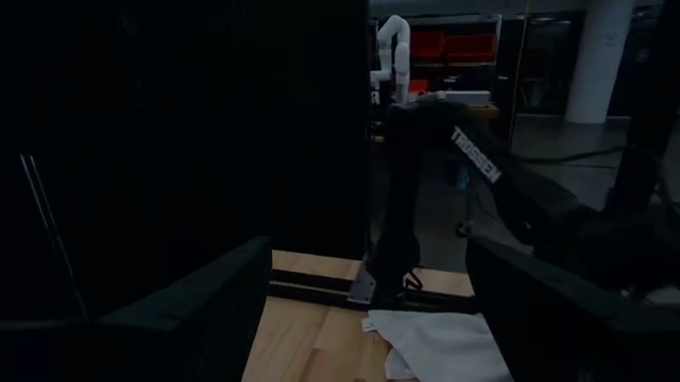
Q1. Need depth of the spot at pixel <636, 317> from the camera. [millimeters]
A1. 59

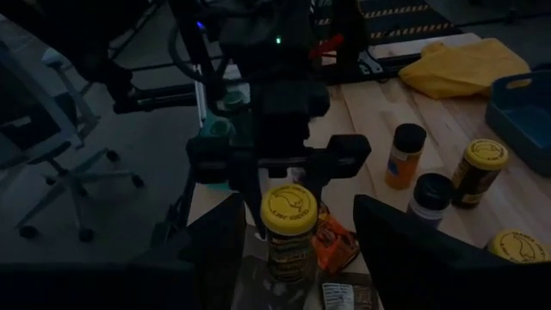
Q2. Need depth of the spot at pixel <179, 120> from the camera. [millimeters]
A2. 2171

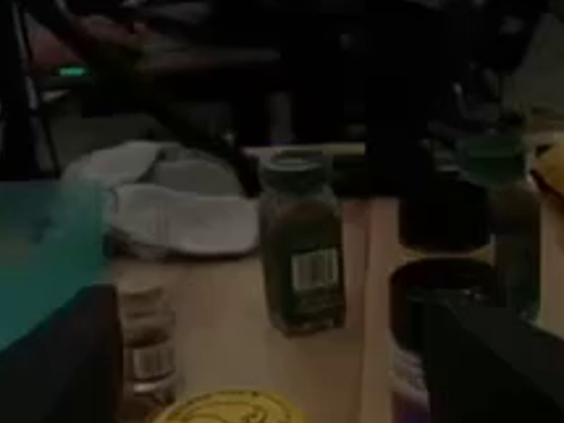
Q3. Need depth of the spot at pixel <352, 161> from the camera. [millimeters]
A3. 798

